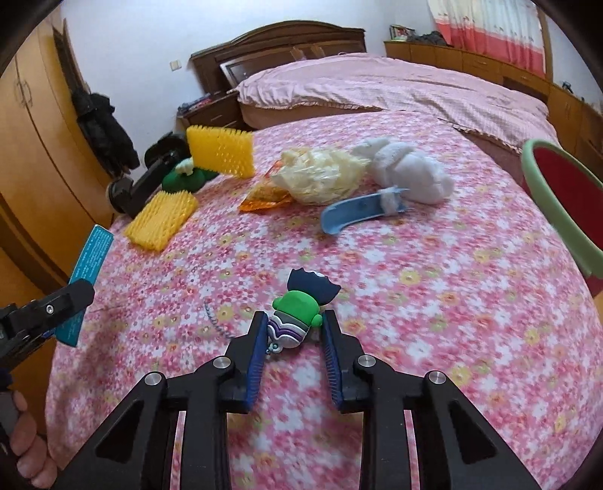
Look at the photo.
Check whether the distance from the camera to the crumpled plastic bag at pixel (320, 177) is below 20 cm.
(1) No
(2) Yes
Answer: (2) Yes
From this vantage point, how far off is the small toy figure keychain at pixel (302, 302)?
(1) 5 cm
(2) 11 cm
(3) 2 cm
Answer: (2) 11 cm
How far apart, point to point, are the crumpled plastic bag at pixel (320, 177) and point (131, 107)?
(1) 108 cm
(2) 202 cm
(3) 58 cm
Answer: (2) 202 cm
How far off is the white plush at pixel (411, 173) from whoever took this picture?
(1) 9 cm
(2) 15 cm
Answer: (2) 15 cm
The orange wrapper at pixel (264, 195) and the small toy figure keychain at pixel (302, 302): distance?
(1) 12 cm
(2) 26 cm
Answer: (1) 12 cm
